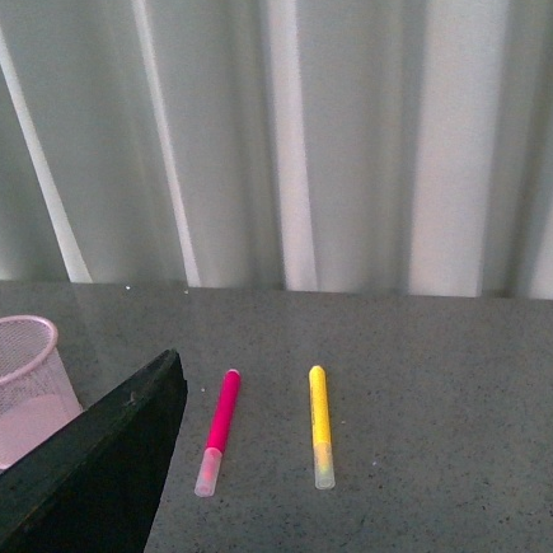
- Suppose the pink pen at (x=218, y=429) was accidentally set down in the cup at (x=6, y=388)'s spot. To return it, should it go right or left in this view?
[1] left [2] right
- 2
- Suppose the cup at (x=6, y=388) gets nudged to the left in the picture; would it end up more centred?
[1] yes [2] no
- 2
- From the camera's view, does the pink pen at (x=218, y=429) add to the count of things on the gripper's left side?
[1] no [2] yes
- 2
